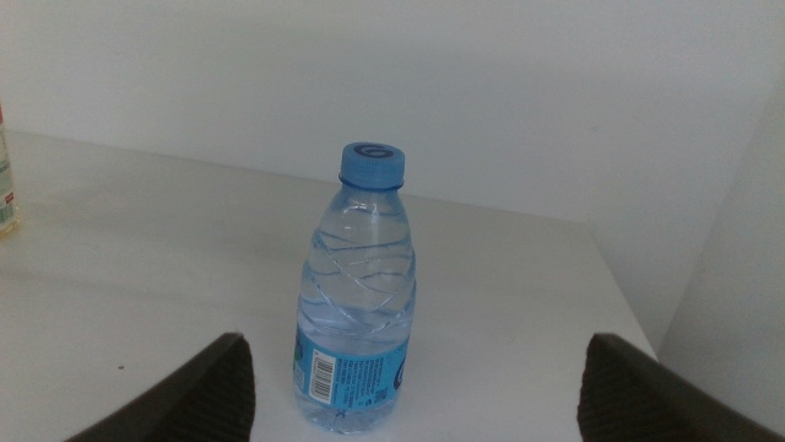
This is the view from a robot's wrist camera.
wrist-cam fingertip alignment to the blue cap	left 17 mm and up 5 mm
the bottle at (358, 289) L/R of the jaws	left
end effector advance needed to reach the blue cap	160 mm
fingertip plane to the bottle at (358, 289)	147 mm
